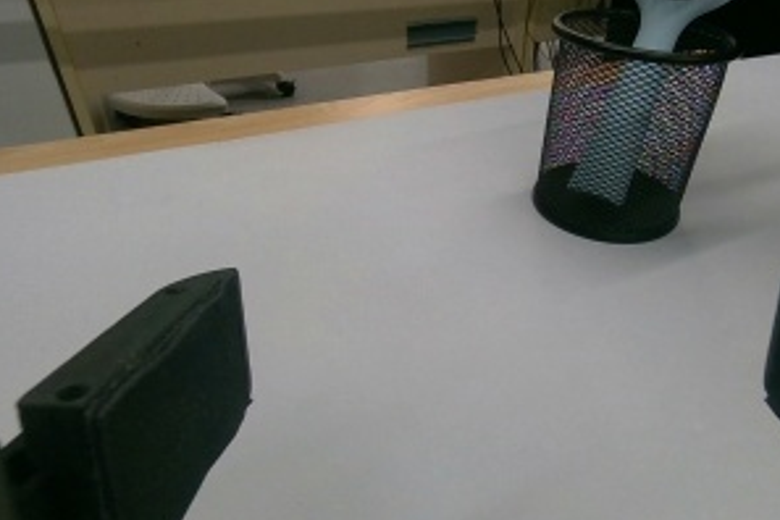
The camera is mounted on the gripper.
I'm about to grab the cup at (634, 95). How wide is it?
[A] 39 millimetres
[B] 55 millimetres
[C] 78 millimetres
C
